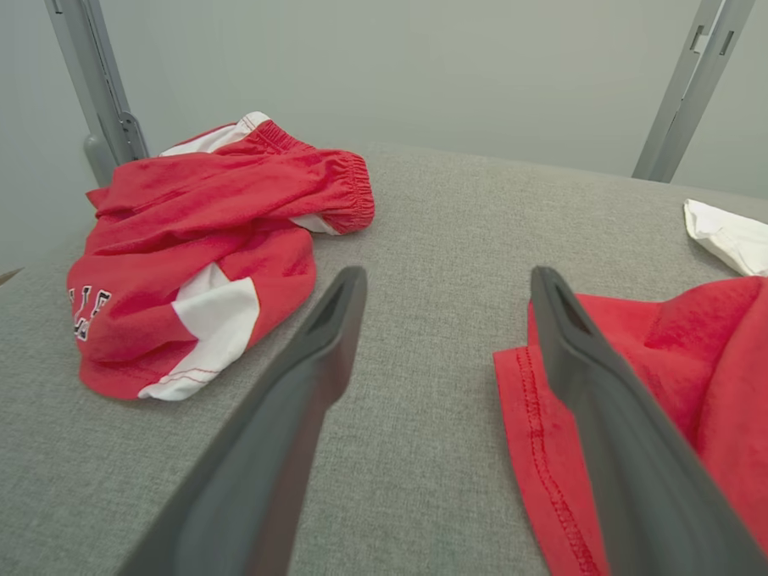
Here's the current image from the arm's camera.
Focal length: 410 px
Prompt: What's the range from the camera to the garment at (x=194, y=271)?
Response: 8.7in

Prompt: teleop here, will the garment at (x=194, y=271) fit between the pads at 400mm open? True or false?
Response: true

